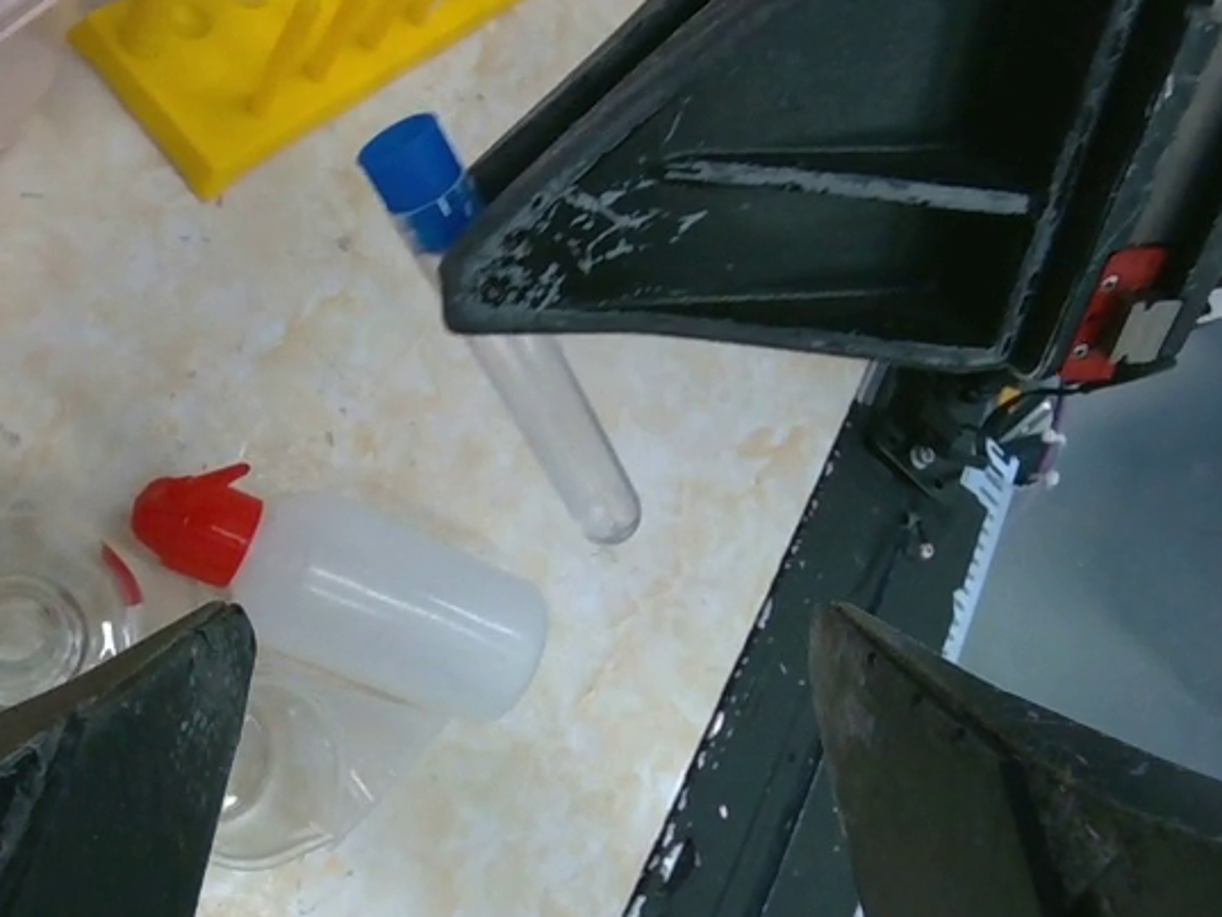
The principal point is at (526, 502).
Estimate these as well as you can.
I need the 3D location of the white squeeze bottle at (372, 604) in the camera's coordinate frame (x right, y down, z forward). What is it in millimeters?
[-54, 35, 343]
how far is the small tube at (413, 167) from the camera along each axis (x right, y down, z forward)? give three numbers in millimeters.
[-15, -45, 131]
